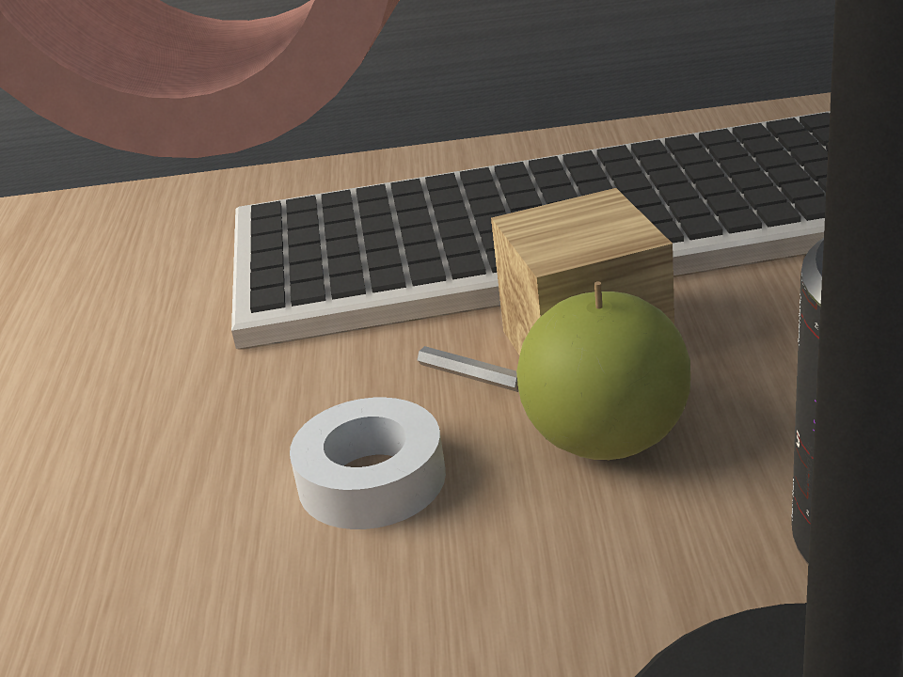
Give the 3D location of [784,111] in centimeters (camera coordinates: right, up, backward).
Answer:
(19.6, 13.4, -74.4)

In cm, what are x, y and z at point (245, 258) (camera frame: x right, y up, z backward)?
(-10.4, 4.0, -63.4)

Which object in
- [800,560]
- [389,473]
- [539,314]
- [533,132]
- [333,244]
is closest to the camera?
[800,560]

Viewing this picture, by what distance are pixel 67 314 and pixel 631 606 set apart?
34.7cm

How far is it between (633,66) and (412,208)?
26.0 centimetres

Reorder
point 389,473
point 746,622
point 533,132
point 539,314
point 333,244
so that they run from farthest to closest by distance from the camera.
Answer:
point 533,132, point 333,244, point 539,314, point 389,473, point 746,622

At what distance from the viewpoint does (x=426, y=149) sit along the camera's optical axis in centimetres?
75.7

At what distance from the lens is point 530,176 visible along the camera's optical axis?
676 mm

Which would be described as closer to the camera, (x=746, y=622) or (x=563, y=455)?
(x=746, y=622)

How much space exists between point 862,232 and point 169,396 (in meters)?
0.380

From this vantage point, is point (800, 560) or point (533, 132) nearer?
point (800, 560)

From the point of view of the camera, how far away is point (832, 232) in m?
0.251

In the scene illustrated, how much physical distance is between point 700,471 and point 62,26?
29.5cm

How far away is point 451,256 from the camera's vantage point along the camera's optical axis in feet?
1.988

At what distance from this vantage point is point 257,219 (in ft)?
2.185

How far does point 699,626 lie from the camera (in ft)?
1.341

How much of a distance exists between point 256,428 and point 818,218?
282 mm

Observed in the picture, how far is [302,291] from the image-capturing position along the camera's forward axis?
1.943 ft

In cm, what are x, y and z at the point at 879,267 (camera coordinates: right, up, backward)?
(8.3, 1.4, -24.6)

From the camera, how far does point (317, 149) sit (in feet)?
2.821

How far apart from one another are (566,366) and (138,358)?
0.762ft

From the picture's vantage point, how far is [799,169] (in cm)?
64.0
